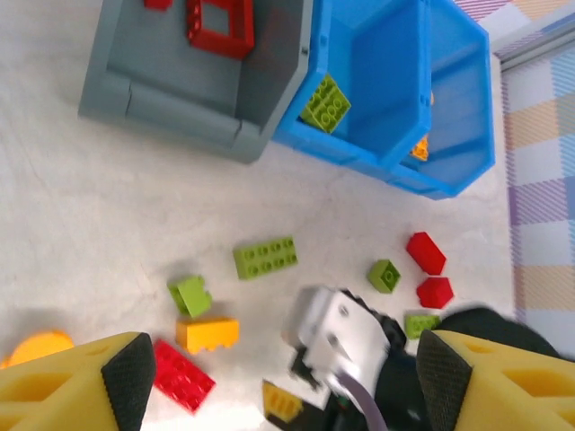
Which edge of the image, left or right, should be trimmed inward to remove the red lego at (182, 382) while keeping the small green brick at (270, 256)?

left

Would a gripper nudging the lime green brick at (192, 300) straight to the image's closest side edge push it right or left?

left

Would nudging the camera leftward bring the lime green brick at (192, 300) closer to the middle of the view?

yes

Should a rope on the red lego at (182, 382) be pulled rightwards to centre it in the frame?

yes

